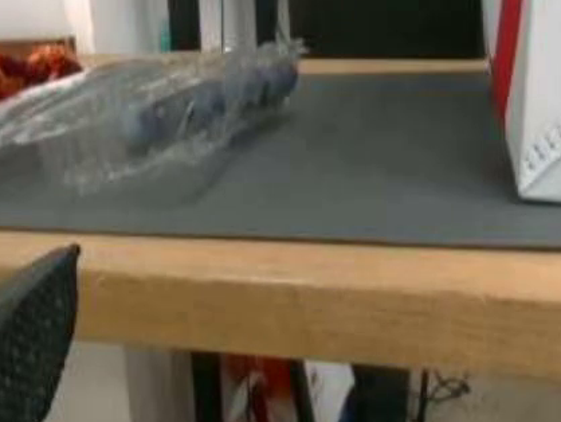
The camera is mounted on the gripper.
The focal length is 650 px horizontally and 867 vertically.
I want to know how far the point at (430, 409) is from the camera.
approximately 1612 mm

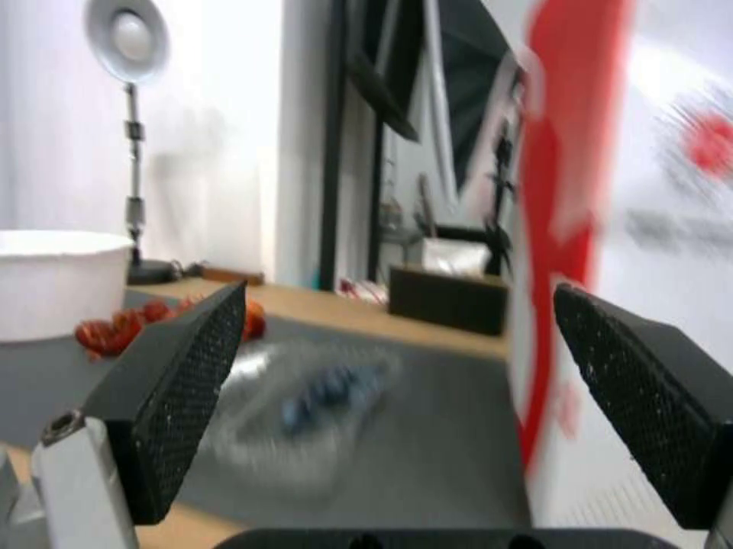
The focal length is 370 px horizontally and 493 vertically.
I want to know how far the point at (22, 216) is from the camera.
approximately 1102 mm

